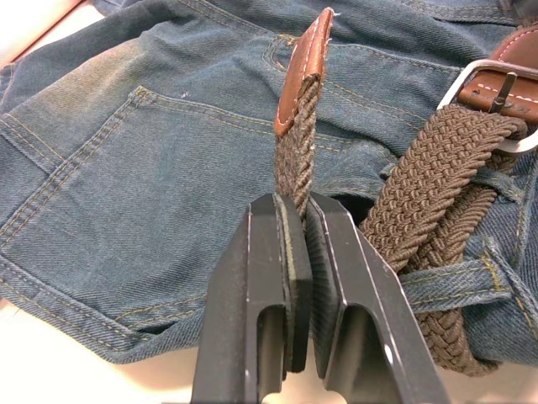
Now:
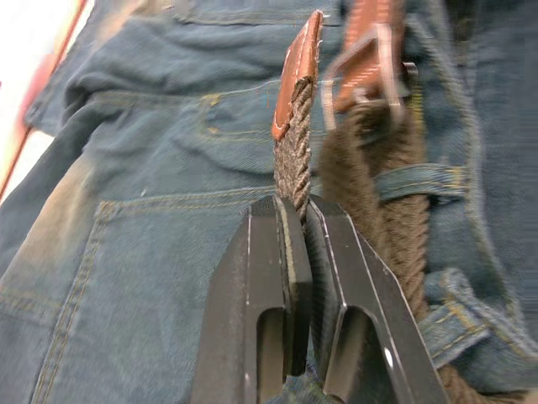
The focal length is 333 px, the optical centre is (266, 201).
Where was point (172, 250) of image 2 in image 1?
[195, 154]
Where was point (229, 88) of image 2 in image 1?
hidden
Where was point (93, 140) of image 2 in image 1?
[155, 29]
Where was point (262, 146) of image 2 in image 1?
[323, 97]
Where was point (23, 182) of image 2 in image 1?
[65, 40]
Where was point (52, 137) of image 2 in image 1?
[108, 15]
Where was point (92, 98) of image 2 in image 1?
out of view
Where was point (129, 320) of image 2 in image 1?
[126, 197]
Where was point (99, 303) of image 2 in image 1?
[102, 172]
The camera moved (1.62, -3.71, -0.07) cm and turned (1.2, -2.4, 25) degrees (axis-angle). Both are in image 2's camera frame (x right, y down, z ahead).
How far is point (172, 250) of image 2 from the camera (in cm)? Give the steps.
In image 1: (195, 154)
Lens distortion: small
Corrected for the turn = (195, 154) rotated by (-1.2, 2.4, -25) degrees = (198, 192)
Disparity in y = 192 − 250 = -58 px
Pixels from centre = 192 − 201 = -9 px
Depth = (focal length × move down − pixels from centre × move ahead) ÷ disparity = (333 × (-3.71) − (-9) × (-0.07)) ÷ (-58) = (-1235.43 − 0.63) ÷ (-58) = -1236.06 ÷ (-58) = 21.3 cm
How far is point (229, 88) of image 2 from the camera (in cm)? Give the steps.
In image 1: hidden, so can't triangulate
Depth ≈ 24.8 cm
